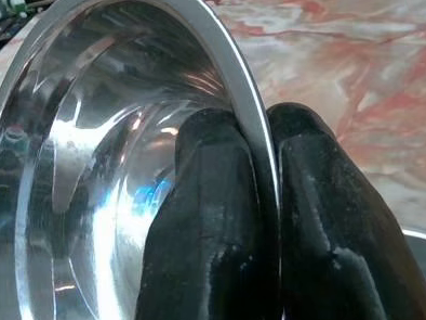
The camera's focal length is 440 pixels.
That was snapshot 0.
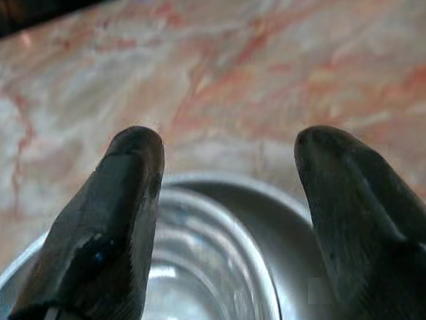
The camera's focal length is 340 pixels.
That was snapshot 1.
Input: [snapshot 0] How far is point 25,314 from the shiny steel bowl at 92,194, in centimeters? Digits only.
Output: 5.0
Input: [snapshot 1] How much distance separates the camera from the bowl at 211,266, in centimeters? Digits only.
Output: 17.6
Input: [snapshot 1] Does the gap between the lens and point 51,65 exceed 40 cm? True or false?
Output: true
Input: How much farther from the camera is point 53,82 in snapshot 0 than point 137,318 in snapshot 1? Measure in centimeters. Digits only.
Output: 8.8
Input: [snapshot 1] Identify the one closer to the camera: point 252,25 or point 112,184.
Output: point 112,184
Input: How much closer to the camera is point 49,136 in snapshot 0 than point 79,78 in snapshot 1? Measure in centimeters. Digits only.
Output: 32.1
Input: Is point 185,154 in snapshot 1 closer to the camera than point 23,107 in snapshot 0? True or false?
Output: false
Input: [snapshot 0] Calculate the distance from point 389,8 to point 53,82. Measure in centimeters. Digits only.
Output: 46.8
